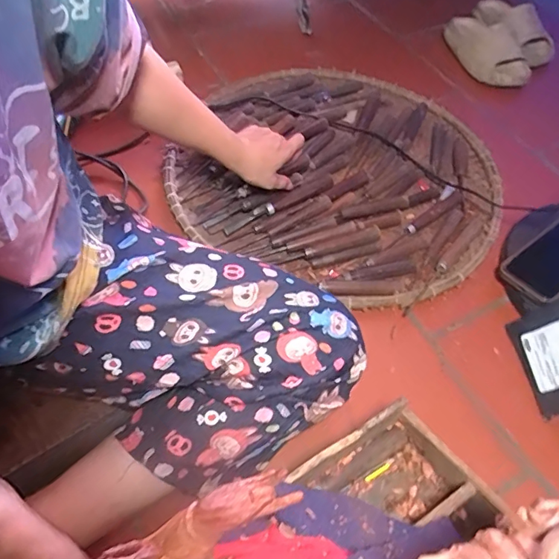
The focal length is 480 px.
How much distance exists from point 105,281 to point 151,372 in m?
0.094

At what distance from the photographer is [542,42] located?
0.930 metres

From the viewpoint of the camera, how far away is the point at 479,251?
69.4 centimetres

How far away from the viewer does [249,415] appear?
0.470 metres

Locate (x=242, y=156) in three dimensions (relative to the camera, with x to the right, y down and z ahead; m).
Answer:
(-0.045, -0.153, 0.596)

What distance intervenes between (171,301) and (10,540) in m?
0.233

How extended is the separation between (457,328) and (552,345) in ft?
0.361

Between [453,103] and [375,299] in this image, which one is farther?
[453,103]

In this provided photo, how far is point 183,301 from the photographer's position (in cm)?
45.5

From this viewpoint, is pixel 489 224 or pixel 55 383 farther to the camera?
pixel 489 224

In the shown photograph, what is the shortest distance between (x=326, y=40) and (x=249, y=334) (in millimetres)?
882

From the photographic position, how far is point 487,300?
663mm

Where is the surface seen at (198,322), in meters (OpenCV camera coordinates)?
(-0.076, 0.040, 0.453)

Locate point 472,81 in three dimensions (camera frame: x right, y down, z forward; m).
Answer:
(0.371, -0.380, 0.924)

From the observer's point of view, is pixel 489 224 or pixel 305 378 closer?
pixel 305 378

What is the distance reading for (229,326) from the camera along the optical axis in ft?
1.488

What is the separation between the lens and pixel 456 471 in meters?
0.452

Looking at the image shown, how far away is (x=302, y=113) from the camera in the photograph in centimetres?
81.1

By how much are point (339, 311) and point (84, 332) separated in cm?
24.5

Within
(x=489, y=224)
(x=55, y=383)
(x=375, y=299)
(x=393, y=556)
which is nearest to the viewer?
(x=393, y=556)

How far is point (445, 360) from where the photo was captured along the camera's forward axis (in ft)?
2.028

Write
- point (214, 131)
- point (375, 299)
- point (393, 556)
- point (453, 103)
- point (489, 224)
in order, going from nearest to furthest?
point (393, 556)
point (214, 131)
point (375, 299)
point (489, 224)
point (453, 103)

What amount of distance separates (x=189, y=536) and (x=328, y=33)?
42.51 inches
